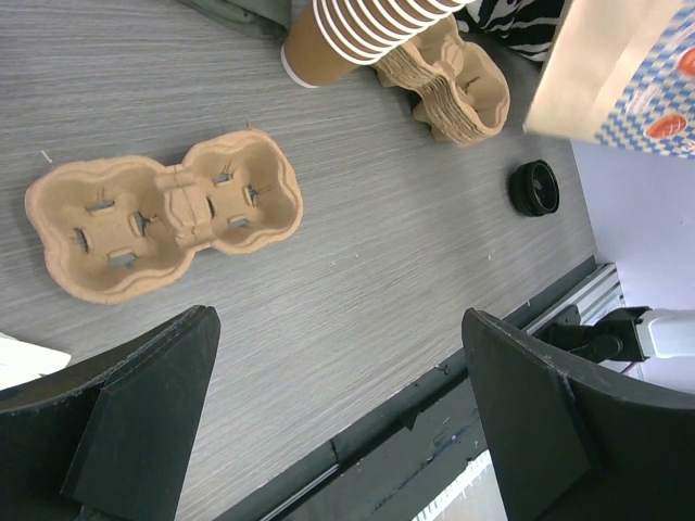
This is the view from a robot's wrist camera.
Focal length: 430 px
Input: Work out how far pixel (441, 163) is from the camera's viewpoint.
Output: around 59.9 centimeters
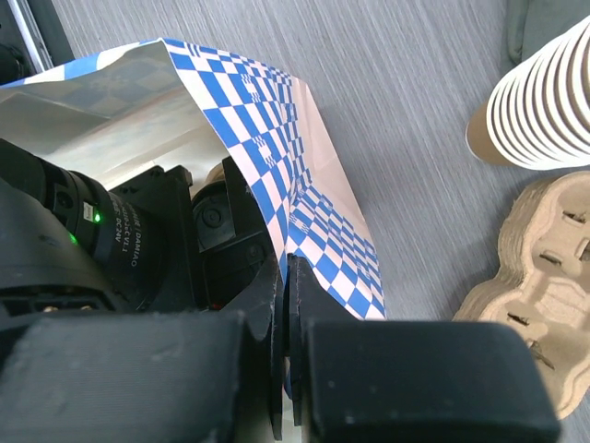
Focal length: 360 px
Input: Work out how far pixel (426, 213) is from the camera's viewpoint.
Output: around 38.9 centimeters
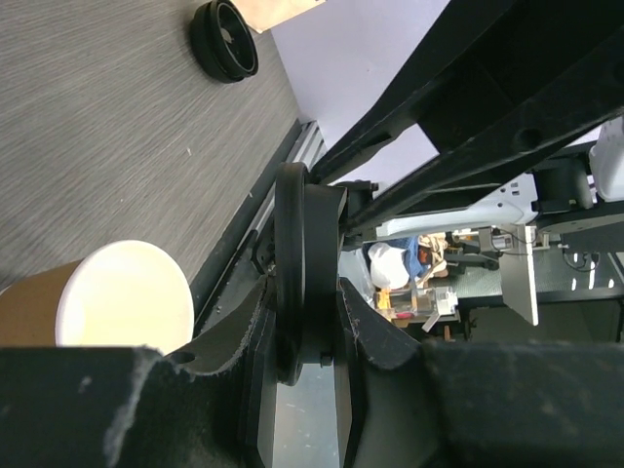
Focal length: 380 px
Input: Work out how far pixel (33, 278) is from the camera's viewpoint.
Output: around 21.6 centimeters
